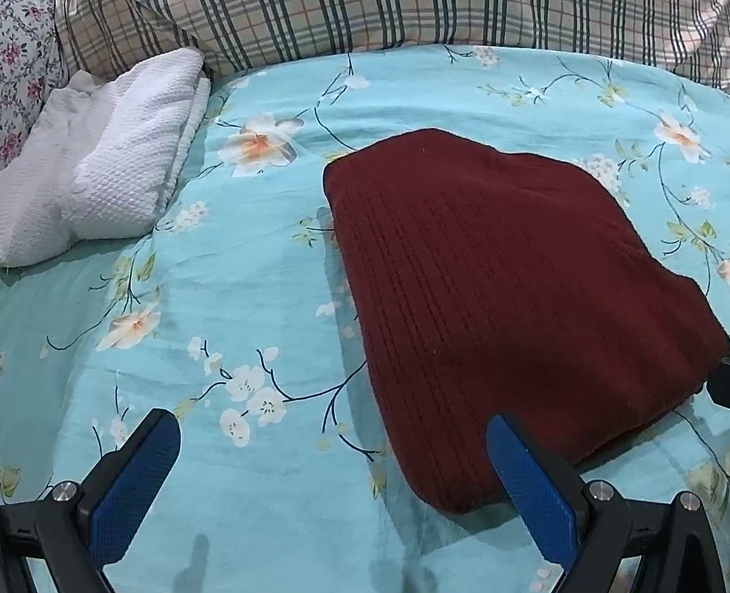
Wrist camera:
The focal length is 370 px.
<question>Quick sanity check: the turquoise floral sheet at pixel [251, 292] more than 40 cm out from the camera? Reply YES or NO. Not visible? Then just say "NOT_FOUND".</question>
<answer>NO</answer>
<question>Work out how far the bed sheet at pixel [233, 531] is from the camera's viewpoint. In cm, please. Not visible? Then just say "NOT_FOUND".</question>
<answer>16.7 cm</answer>
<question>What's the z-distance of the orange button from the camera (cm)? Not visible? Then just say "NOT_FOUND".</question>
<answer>NOT_FOUND</answer>
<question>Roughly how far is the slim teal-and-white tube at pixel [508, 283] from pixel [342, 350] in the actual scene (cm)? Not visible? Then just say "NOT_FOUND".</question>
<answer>NOT_FOUND</answer>
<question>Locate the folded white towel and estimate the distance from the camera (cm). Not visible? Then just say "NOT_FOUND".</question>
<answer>[100, 160], 30.1 cm</answer>
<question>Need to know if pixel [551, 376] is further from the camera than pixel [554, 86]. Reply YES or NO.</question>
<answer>NO</answer>
